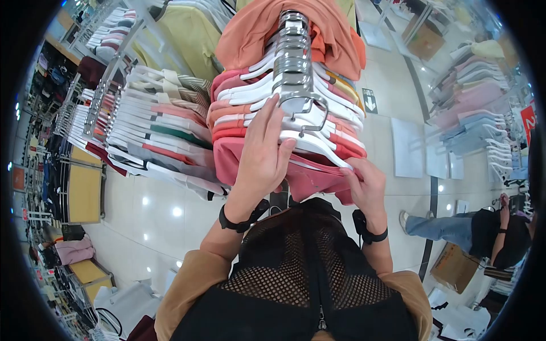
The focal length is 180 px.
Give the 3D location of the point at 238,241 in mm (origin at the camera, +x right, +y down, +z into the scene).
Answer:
(-83, 162, 356)

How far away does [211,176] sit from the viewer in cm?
54.5

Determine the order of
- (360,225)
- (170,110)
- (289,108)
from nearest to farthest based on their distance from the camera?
(289,108) < (360,225) < (170,110)

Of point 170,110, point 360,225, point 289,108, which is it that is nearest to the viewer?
point 289,108

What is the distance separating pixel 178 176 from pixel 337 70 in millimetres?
485

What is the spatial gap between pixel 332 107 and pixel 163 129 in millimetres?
433

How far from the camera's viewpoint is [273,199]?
4.490 feet

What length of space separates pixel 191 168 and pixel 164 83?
0.277 metres

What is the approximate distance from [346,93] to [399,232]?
181.4 centimetres

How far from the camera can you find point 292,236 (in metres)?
0.382

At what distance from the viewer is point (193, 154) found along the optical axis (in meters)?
0.456

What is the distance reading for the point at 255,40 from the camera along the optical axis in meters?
0.301

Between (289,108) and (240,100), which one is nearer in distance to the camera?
(289,108)

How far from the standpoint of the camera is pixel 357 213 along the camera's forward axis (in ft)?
1.240

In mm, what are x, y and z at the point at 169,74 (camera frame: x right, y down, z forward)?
(-314, -277, 395)

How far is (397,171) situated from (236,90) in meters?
1.609

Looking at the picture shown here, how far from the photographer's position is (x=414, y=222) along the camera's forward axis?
44.75 inches

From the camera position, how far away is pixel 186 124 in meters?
0.436

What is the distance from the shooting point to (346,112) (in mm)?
368

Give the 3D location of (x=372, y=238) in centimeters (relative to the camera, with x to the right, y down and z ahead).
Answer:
(21.4, 15.7, 32.3)

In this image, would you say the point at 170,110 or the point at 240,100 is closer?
the point at 240,100

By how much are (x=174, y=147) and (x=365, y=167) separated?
0.453 metres
